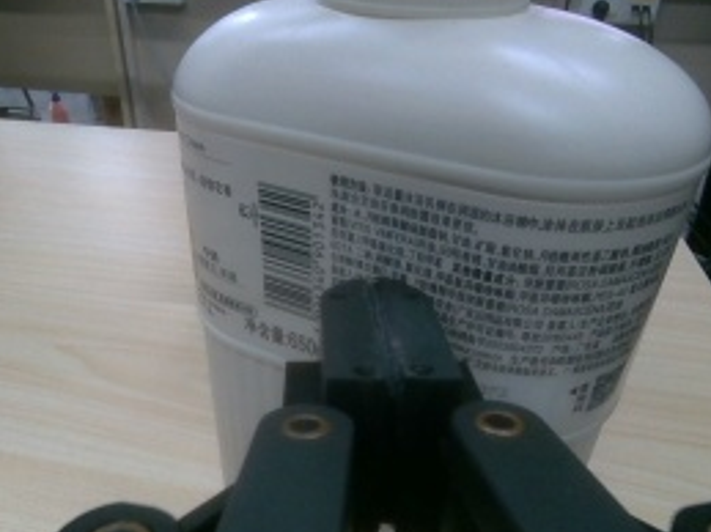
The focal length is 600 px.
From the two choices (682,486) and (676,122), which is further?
(682,486)

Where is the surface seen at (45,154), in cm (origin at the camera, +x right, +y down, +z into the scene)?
(-29.0, -10.4, 54.0)

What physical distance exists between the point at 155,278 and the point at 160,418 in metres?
0.122

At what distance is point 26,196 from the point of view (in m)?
0.463

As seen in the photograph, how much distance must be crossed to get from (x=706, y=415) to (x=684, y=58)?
153.5 centimetres

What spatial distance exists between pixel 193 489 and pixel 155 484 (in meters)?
0.016

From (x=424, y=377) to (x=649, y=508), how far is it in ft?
0.664

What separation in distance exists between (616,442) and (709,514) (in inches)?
8.76

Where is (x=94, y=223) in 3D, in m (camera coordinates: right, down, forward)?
(-0.190, -0.031, 0.423)

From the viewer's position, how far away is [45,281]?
0.360 metres

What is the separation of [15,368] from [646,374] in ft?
1.038

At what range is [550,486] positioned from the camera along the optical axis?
0.203 feet

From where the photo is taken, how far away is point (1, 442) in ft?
0.821

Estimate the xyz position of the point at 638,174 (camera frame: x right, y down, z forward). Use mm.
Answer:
(39, -13, 86)

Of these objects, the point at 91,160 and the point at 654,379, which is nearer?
the point at 654,379

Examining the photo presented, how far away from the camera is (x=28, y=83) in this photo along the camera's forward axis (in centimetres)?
183.3

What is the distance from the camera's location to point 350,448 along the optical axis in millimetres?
68

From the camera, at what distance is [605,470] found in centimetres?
24.9

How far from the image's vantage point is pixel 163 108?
182.6cm

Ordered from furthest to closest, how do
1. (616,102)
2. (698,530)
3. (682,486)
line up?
(682,486) → (616,102) → (698,530)

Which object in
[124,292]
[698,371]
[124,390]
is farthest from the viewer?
[124,292]

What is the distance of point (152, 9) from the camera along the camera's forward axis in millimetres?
1664

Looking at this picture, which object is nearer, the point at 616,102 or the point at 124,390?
the point at 616,102
